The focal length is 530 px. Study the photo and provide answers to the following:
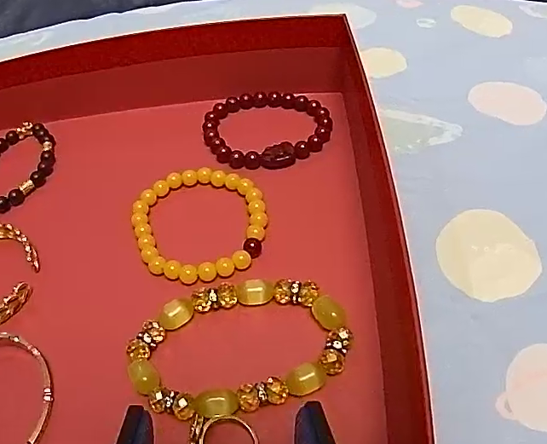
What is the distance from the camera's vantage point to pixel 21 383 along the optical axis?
18.4 cm

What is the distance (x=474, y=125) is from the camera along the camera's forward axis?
268 millimetres

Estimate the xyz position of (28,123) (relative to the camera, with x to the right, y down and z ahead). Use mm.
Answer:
(-145, -62, 290)

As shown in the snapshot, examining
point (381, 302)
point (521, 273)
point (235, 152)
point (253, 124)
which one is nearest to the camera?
point (381, 302)

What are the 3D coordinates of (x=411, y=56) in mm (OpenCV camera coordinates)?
(88, -106, 317)

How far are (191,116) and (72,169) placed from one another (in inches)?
2.77

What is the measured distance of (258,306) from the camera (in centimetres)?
20.0

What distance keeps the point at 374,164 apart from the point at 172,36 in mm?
136

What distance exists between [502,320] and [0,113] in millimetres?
295

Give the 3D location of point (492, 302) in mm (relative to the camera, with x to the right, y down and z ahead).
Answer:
(88, 29, 196)

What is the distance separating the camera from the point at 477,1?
0.375m

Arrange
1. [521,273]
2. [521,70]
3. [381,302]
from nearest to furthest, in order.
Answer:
[381,302] < [521,273] < [521,70]

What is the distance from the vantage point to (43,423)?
170 mm

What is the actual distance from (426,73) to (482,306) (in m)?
0.163

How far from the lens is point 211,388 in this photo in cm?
17.9

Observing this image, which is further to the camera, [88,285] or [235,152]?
[235,152]

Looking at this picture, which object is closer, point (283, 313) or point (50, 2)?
point (283, 313)

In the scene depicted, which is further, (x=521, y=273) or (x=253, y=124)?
(x=253, y=124)

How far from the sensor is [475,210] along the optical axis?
0.749 feet

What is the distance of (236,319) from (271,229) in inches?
1.79

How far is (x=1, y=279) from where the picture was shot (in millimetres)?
220

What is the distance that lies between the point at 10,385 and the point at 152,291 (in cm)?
7.0

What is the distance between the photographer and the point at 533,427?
0.528 ft
